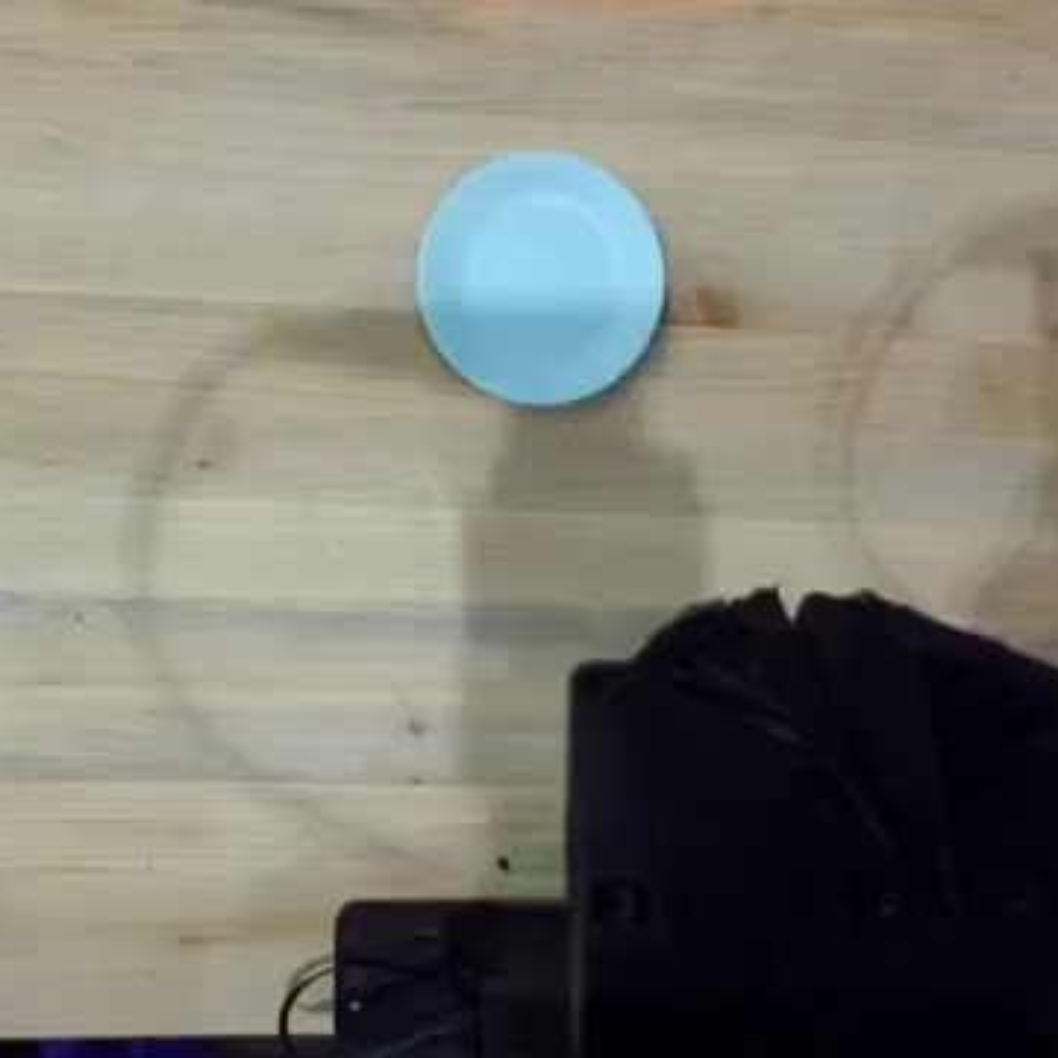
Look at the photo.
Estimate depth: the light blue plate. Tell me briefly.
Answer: 19.7 in or so.
